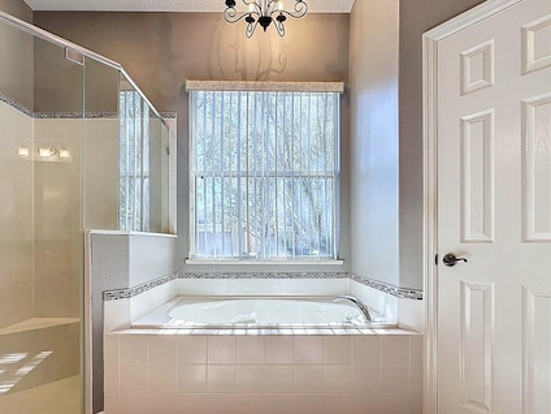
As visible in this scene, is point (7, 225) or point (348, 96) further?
point (348, 96)

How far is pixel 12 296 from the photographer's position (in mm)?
1724

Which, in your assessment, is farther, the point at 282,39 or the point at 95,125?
the point at 282,39

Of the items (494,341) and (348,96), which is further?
(348,96)

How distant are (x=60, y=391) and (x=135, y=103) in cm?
168

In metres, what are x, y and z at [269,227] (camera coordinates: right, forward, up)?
(-0.05, 2.94, -0.17)

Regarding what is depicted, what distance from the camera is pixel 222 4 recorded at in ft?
9.64

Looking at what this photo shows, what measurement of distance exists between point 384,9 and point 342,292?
74.9 inches

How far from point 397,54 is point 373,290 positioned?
1363mm

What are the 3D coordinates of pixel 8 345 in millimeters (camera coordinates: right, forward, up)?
(-1217, 1594, -632)

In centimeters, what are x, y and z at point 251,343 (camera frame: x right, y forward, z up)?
(-12, 176, -67)

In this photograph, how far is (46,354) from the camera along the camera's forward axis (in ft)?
5.44

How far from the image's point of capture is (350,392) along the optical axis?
5.78 feet

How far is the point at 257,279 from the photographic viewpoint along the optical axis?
9.47 feet

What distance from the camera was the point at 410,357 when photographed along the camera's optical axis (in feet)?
5.88

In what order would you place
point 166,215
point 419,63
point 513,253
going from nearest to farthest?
point 513,253, point 419,63, point 166,215

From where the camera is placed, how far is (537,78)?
1561 millimetres

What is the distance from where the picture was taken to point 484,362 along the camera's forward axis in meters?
1.61

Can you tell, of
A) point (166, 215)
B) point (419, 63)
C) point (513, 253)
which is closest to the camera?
point (513, 253)

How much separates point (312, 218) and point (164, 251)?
1.16 meters

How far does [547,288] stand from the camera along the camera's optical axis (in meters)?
1.47

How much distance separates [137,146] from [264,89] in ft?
3.74

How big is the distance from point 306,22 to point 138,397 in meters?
2.85
